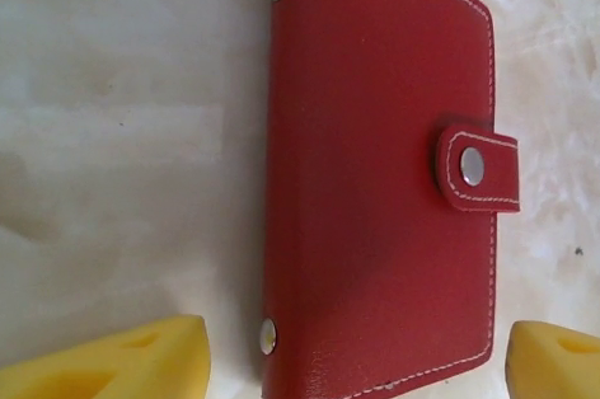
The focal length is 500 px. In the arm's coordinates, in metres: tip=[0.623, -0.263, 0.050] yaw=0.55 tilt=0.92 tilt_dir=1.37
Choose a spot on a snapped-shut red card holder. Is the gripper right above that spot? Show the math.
Snapped-shut red card holder: at (375, 169)
Spot straight below the gripper: (331, 337)
Error right in the image ≈ 0.011 m
Error up in the image ≈ 0.035 m
Image right, in the arm's axes = (cos(yaw), sin(yaw)) = (cos(0.55), sin(0.55)) = (0.853, 0.523)
Image up, in the arm's axes = (-sin(yaw), cos(yaw)) = (-0.523, 0.853)
Move = error right · image right + error up · image up = 0.011 · (0.853, 0.523) + 0.035 · (-0.523, 0.853) = (-0.009, 0.036) m
New position = tip + move = (0.623, -0.263) + (-0.009, 0.036) = (0.614, -0.227) m
Distance to move = √((-0.009)² + 0.036²) = 0.037 m
Lined up (within 0.02 m)? 0.037 ≥ 0.02, so no
